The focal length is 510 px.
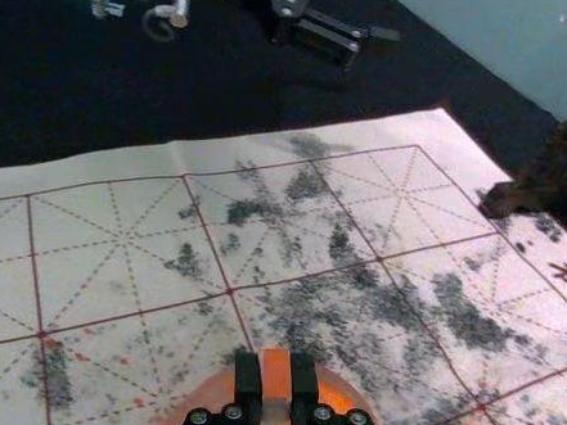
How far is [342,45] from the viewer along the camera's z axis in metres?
0.284

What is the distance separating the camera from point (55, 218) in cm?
29.5

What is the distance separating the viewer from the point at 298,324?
10.79 inches

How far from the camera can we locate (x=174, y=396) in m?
0.233

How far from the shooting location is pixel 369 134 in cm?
41.7

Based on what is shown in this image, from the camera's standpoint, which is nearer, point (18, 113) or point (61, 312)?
point (61, 312)

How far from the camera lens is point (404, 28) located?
1.918 ft

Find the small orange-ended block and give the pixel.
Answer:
[278,378]

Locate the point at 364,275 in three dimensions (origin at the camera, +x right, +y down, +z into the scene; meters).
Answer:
(0.048, 0.038, 0.307)

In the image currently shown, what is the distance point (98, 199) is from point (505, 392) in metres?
0.254

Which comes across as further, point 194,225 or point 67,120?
point 67,120

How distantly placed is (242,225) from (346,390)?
13.1 cm

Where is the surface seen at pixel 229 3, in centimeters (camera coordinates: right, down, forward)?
(-3.2, -12.4, 29.5)

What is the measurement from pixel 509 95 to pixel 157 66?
337 millimetres

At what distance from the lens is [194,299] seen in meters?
0.273

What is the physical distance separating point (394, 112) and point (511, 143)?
0.101 m

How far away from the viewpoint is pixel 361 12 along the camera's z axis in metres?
0.602

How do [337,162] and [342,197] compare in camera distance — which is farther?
[337,162]
